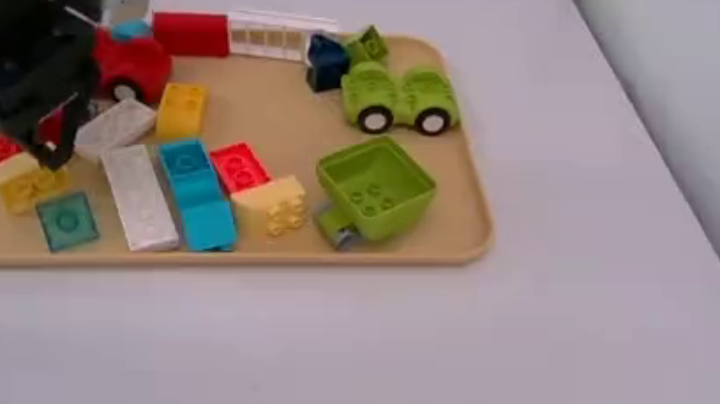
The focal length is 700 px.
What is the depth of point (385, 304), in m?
0.460
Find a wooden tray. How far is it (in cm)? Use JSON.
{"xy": [263, 104], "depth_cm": 58.3}
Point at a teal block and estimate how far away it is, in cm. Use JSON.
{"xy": [66, 217], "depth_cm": 46.4}
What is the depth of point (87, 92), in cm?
39.5
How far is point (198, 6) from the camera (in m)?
0.683
